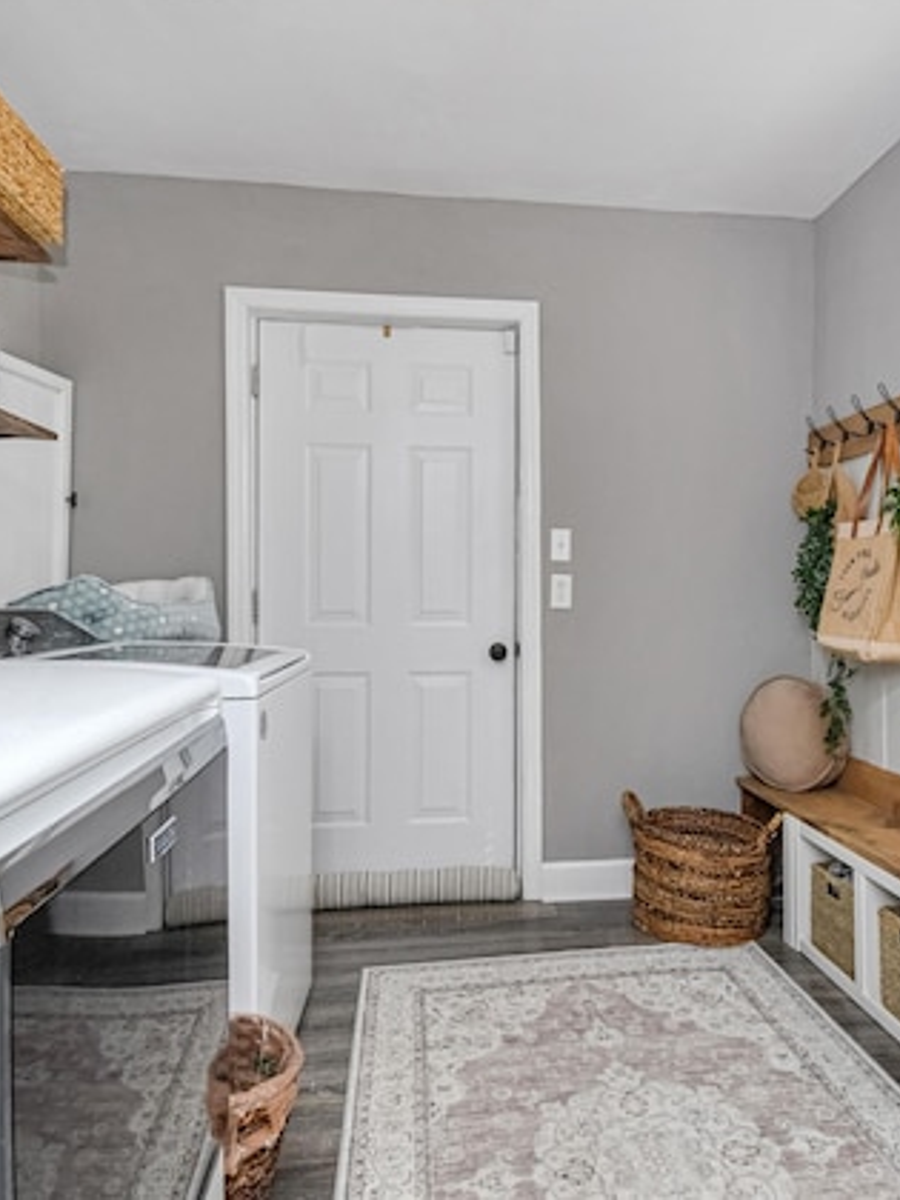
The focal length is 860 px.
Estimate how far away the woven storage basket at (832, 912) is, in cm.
237.1
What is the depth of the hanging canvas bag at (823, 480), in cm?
285.4
